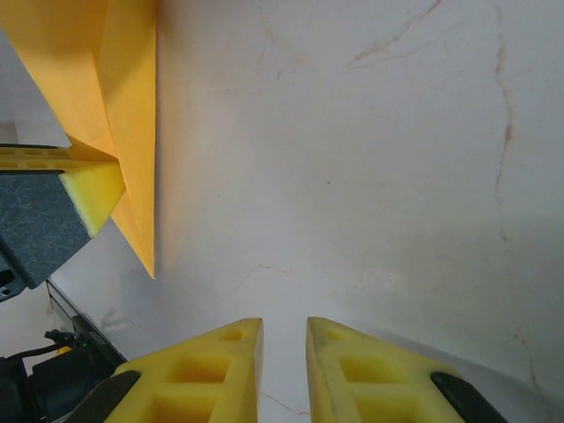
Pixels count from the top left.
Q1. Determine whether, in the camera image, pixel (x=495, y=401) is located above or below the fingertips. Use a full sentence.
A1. In the camera image, pixel (x=495, y=401) is below the fingertips.

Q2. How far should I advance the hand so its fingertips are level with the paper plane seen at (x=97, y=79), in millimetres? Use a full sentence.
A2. Ignoring sideways offset, the paper plane seen at (x=97, y=79) is ahead of the fingertips along the gripper's axis by 92 millimetres.

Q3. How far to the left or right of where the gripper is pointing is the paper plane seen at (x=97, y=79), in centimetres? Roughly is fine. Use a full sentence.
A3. The off-center distance of the paper plane seen at (x=97, y=79) from the gripper centerline is 8 centimetres to the left.

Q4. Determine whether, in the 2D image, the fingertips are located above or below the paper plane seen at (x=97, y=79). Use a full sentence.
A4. In the 2D image, the fingertips are below the paper plane seen at (x=97, y=79).

